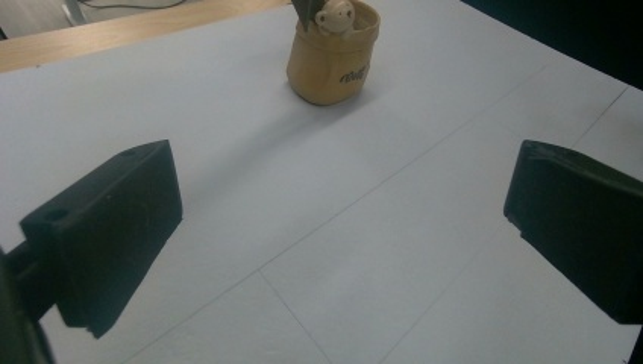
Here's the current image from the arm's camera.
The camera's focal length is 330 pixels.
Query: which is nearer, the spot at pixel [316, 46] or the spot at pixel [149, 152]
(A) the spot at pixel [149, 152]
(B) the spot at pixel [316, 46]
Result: A
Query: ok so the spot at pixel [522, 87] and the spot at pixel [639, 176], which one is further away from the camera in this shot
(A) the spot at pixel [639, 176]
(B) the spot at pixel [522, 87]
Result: B
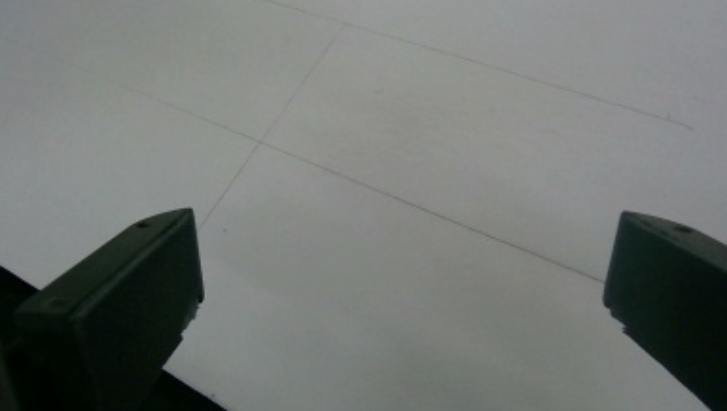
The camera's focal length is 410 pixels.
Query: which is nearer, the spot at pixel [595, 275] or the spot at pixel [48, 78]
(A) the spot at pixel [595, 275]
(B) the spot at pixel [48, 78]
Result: A
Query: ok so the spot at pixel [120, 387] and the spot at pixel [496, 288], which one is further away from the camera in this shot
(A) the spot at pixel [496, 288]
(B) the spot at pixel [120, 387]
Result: A
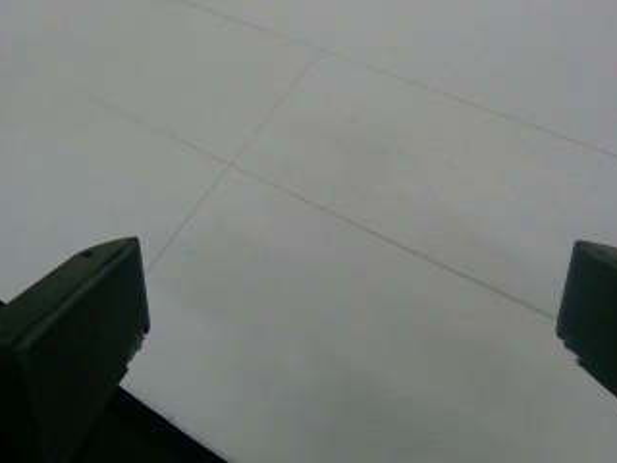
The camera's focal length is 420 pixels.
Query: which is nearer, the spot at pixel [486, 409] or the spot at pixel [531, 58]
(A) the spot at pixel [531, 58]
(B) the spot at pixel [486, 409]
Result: B
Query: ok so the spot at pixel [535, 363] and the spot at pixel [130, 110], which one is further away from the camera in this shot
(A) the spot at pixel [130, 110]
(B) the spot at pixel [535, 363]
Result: A
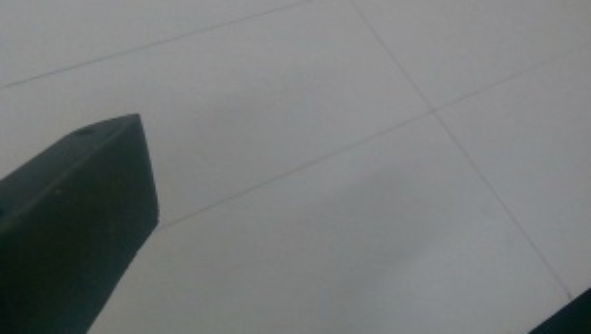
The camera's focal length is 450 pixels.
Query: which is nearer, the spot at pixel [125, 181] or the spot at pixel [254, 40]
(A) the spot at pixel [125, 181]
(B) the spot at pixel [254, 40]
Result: A
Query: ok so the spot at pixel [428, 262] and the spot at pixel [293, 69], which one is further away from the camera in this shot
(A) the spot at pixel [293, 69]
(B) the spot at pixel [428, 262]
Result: A
